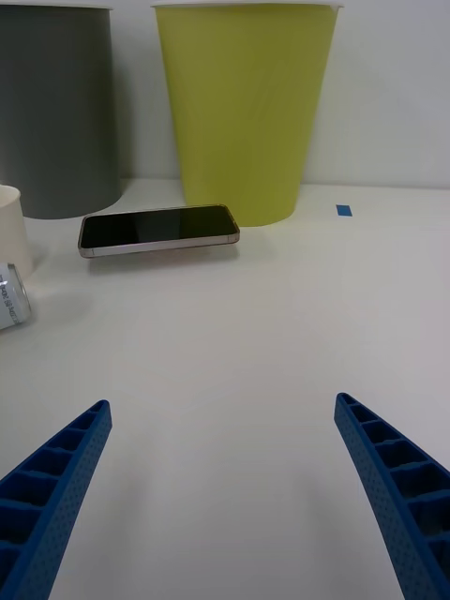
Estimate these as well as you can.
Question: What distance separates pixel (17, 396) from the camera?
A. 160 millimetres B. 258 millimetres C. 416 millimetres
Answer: B

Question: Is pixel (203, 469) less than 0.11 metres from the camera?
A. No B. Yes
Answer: A

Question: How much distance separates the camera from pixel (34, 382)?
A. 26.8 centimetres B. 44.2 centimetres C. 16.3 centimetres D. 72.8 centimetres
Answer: A

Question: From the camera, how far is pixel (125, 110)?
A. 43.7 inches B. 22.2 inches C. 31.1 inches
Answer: B

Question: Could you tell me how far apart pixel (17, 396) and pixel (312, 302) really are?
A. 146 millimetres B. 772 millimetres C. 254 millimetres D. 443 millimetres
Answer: C

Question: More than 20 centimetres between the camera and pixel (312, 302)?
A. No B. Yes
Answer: B

